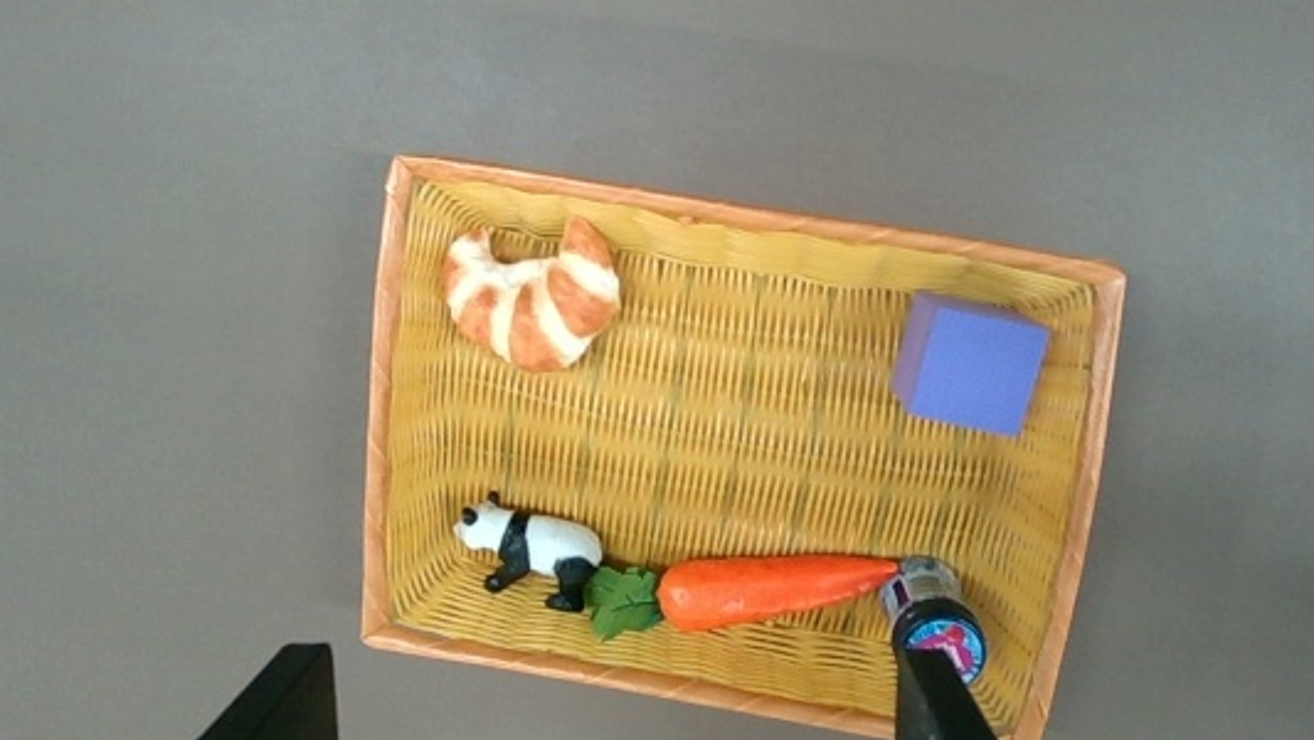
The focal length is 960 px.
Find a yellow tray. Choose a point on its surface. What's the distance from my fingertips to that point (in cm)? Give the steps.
Where the fingertips would meet: at (616, 704), depth ~ 16.4 cm
Yellow tray: at (380, 408), depth ~ 53.1 cm
Forward = object depth - fingertip depth = 53.1 - 16.4 = 36.7 cm
Right of the fingertips ~ -15.4 cm
Down from the fingertips ~ -2.6 cm
Straight-line distance = sqrt(forward**2 + right**2 + down**2) = sqrt(36.7**2 + (-15.4)**2 + (-2.6)**2) = 39.9 cm
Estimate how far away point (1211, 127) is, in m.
0.540
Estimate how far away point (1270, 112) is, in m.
0.537
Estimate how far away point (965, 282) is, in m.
0.529
